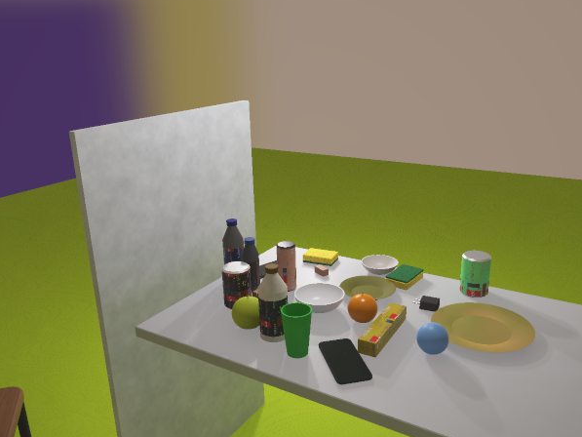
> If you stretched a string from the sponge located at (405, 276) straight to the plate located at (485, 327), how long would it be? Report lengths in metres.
0.29
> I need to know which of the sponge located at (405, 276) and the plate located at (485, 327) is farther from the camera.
sponge
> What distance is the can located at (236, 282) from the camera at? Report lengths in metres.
1.40
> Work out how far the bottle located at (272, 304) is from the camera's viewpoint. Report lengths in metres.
1.24
